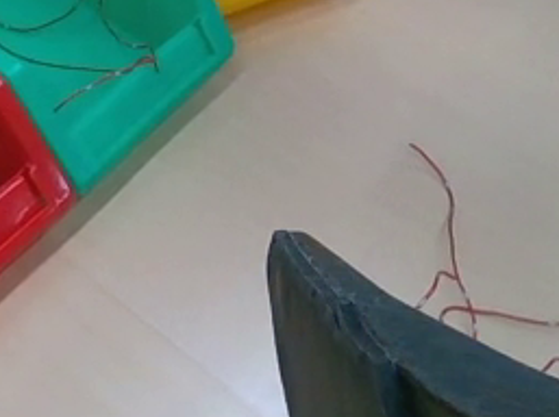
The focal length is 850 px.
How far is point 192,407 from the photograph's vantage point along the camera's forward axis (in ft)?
1.197

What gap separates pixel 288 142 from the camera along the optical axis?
448 millimetres

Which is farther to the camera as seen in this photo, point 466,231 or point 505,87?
point 505,87

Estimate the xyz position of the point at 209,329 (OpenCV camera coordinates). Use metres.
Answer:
(-0.032, 0.054, 0.385)

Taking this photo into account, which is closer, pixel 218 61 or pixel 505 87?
pixel 218 61

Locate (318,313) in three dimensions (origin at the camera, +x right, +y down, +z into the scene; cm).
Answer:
(0.5, 1.4, 11.7)

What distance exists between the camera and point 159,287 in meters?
0.392

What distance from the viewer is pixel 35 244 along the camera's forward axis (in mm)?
393

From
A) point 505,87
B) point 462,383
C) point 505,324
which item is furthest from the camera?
point 505,87

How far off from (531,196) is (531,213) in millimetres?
11

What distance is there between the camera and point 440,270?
419 mm

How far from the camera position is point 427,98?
0.476 m

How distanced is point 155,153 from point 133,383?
4.83 inches

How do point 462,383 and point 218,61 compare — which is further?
point 218,61

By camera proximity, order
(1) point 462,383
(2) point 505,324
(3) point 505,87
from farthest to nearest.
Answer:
(3) point 505,87 > (2) point 505,324 > (1) point 462,383

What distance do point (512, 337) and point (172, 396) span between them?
15.5 centimetres

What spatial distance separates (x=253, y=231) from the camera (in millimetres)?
416

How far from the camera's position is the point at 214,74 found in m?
0.464

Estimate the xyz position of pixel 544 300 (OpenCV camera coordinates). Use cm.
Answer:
(12.0, 4.2, 41.9)

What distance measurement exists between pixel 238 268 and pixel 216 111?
0.307ft

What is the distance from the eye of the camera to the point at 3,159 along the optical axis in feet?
1.225

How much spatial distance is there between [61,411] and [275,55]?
0.753 ft

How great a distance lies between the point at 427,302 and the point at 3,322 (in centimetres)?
19.3
